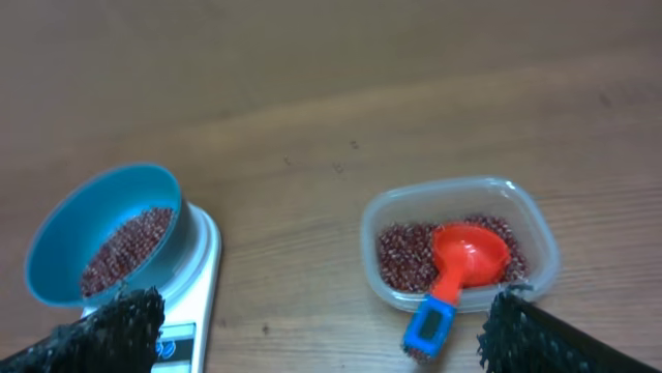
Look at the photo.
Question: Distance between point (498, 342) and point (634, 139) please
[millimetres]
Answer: 465

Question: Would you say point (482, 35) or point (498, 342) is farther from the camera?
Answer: point (482, 35)

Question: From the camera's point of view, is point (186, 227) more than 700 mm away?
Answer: No

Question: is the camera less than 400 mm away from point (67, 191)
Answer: No

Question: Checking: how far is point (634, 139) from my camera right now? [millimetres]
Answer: 407

